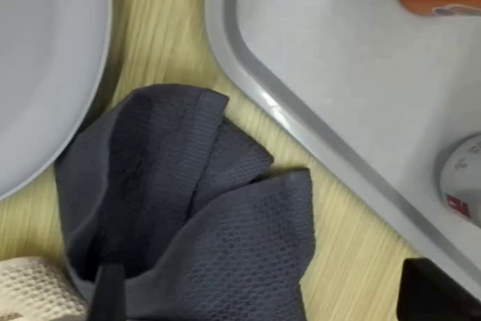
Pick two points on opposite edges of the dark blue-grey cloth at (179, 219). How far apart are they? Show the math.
Physical size ≈ 16.1 cm
Opposite edges: (61, 219), (311, 219)
Size in pixels = 311 - 61 = 250 px
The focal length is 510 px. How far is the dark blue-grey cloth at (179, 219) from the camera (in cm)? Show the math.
Distance = focal length × physical size / size in pixels = 510 × 16.1 / 250 = 32.8 cm
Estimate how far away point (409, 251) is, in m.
0.364
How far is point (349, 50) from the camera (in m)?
0.309
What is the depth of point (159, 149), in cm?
31.0
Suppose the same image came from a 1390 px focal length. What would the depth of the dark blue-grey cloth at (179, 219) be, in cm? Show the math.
Distance = focal length × physical size / size in pixels = 1390 × 16.1 / 250 = 89.5 cm
